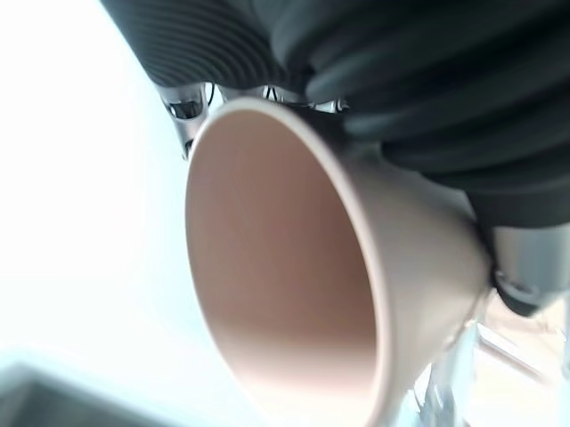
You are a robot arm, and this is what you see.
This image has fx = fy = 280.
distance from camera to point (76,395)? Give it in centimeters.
26.7 centimeters.
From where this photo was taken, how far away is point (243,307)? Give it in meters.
0.123 meters.
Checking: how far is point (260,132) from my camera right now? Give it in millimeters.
97 millimeters.
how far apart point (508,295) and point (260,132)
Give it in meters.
0.094 meters.
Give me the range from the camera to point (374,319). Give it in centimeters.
12.3 centimeters.
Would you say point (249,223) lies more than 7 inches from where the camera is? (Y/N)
N.
